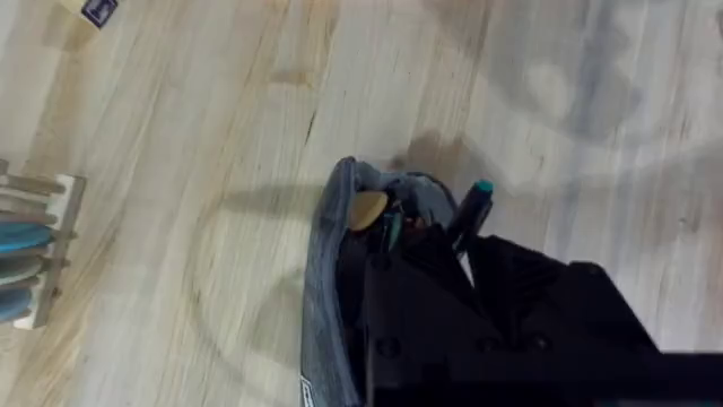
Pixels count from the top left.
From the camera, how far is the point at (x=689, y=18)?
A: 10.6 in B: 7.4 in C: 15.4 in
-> C
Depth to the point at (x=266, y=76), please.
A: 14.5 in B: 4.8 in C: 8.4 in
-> A
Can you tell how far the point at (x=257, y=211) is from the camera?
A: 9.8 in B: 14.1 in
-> B
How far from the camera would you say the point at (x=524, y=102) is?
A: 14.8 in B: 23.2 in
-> A
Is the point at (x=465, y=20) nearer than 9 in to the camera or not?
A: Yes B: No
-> B
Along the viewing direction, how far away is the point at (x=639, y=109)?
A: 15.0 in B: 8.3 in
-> A
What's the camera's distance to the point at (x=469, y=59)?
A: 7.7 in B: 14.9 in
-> B
